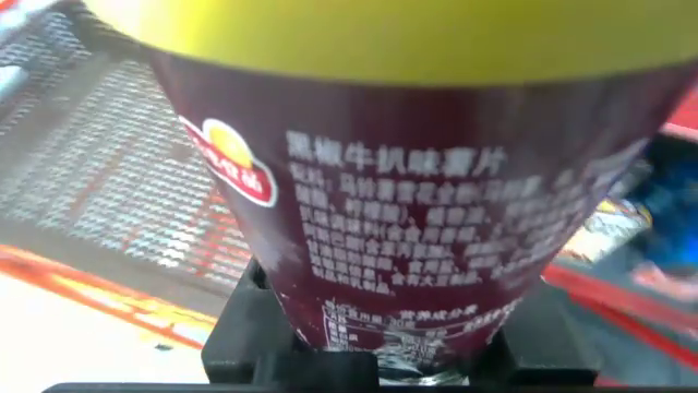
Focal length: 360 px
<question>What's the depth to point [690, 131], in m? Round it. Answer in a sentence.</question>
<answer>Measured from the camera, point [690, 131] is 0.36 m away.</answer>
